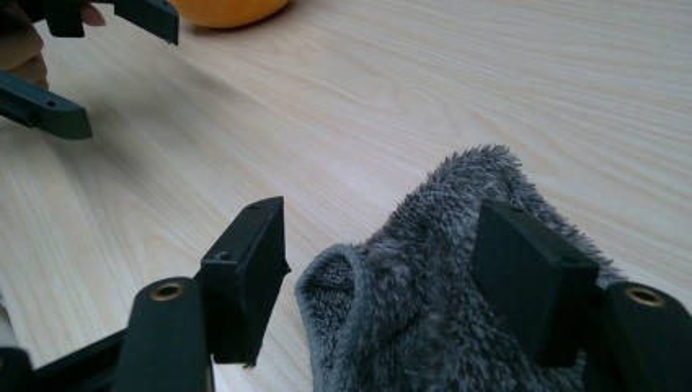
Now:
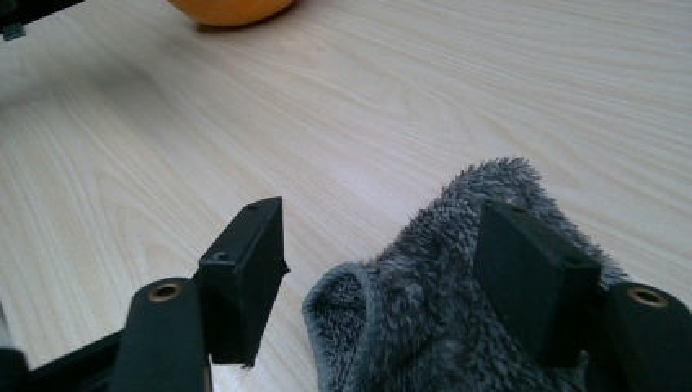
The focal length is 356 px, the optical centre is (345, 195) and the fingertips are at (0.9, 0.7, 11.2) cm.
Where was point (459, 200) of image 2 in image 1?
[443, 183]
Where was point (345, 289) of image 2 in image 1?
[335, 271]
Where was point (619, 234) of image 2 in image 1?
[596, 217]
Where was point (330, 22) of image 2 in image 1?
[322, 23]
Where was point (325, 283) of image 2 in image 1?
[317, 265]
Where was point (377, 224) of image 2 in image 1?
[367, 212]
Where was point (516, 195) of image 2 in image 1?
[497, 179]
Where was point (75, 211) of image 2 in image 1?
[74, 205]
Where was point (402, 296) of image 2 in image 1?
[389, 275]
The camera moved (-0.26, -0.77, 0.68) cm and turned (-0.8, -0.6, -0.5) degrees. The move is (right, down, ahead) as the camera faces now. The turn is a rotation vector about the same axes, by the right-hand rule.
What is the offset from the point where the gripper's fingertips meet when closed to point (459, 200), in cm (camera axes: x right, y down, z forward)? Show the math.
In image 1: (443, 183)
Lens distortion: small
With the camera's turn undone = (443, 183) rotated by (0.8, 0.6, 0.5) degrees = (447, 179)
Disparity in y = 179 − 200 = -21 px
Pixels from centre = 179 − 195 = -16 px
Depth = (focal length × move down − pixels from centre × move ahead) ÷ disparity = (356 × (-0.77) − (-16) × 0.68) ÷ (-21) = (-274.12 − (-10.88)) ÷ (-21) = -263.24 ÷ (-21) = 12.5 cm
Right of the camera = (x − centre x) × depth ÷ focal length = (459 − 345) × 12.5 ÷ 356 = 4.0 cm
Down from the camera = (y − centre y) × depth ÷ focal length = (200 − 195) × 12.5 ÷ 356 = 0.2 cm
From the fingertips = (right, down, depth) − fingertips = (4.0, 0.2, 12.5) − (0.9, 0.7, 11.2) = (3.1, -0.5, 1.3) cm
If I closed now, would that point be between the fingertips? maybe
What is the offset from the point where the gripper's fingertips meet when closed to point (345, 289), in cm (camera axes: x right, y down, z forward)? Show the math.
In image 1: (335, 271)
Lens distortion: small
With the camera's turn undone = (335, 271) rotated by (0.8, 0.6, 0.5) degrees = (338, 266)
Disparity in y = 266 − 289 = -23 px
Pixels from centre = 266 − 195 = 71 px
Depth = (focal length × move down − pixels from centre × move ahead) ÷ disparity = (356 × (-0.77) − 71 × 0.68) ÷ (-23) = (-274.12 − 48.28) ÷ (-23) = -322.4 ÷ (-23) = 14.0 cm
Right of the camera = (x − centre x) × depth ÷ focal length = (345 − 345) × 14.0 ÷ 356 = 0.0 cm
Down from the camera = (y − centre y) × depth ÷ focal length = (289 − 195) × 14.0 ÷ 356 = 3.7 cm
From the fingertips = (right, down, depth) − fingertips = (0.0, 3.7, 14.0) − (0.9, 0.7, 11.2) = (-0.9, 3.0, 2.8) cm
If I closed now, would that point be between the fingertips? no
